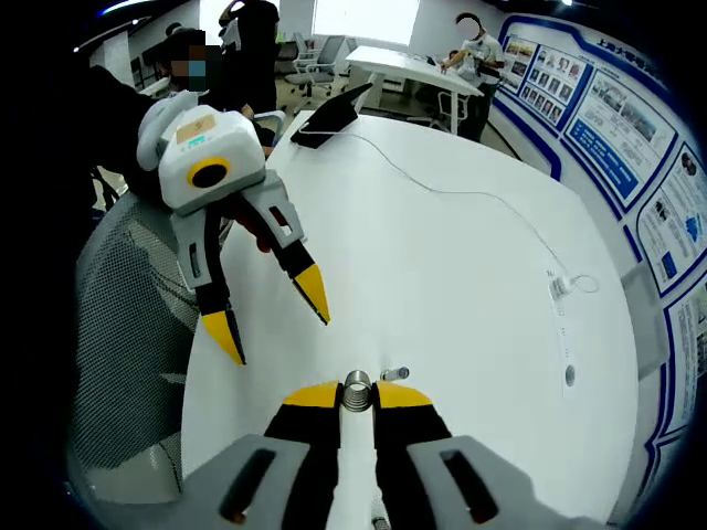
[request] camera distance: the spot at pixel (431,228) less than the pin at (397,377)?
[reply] No.
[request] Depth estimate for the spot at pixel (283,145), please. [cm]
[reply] 43.8 cm.
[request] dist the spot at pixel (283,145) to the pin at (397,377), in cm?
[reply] 48.8 cm.
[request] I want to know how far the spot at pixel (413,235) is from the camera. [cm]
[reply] 34.6 cm.
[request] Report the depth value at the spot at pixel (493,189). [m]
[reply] 0.459 m.
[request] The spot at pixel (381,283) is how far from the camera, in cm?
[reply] 29.9 cm.
